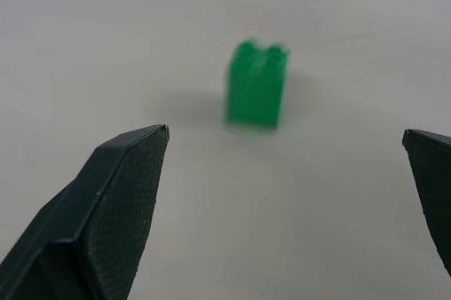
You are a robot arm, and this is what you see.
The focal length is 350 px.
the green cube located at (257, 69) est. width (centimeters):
3
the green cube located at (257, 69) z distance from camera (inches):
8
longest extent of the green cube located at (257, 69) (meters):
0.05
